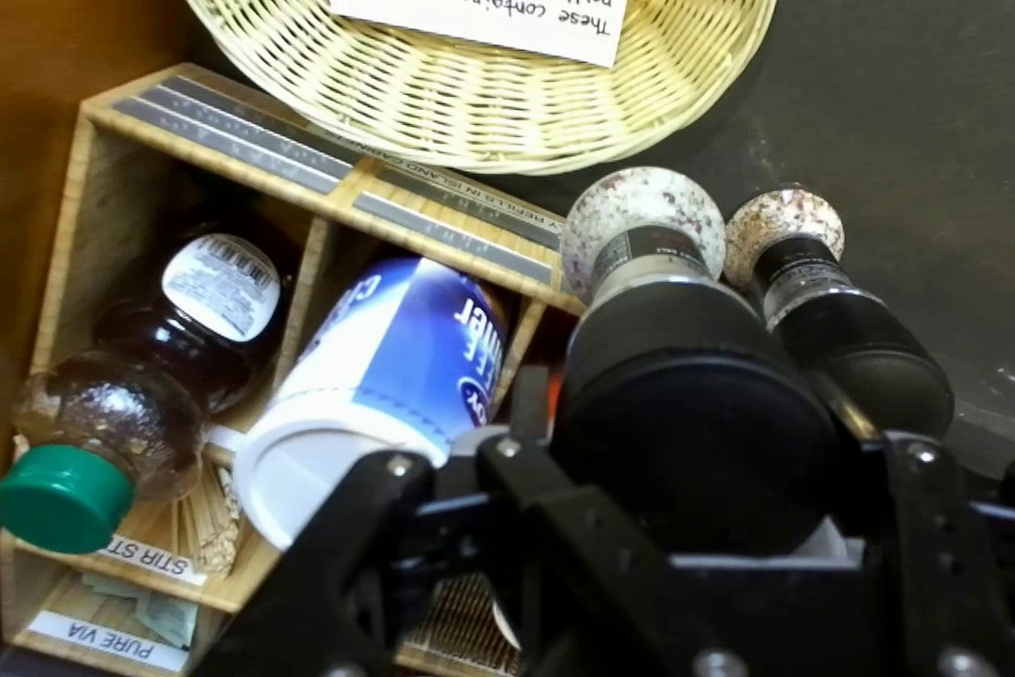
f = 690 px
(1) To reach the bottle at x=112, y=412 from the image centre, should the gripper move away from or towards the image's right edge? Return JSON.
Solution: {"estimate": "away from"}
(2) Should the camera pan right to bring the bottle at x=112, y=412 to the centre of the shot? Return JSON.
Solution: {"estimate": "no"}
